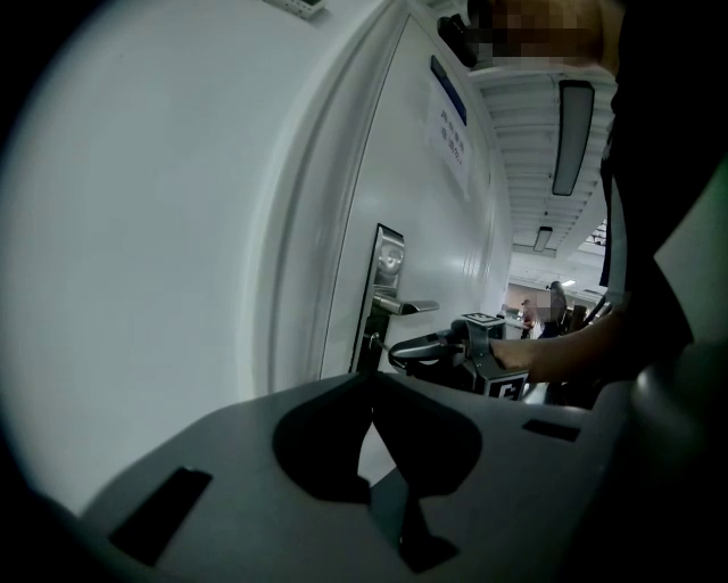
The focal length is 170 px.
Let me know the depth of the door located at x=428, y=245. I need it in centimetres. The door located at x=428, y=245 sits about 39.8 cm away.
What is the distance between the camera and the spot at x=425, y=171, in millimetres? 339 mm.
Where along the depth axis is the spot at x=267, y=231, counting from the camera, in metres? Depth: 0.140 m.
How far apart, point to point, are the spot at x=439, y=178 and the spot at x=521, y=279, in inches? 194.9 in
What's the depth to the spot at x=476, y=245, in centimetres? 70.2 cm, roughly.
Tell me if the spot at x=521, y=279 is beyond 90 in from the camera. yes
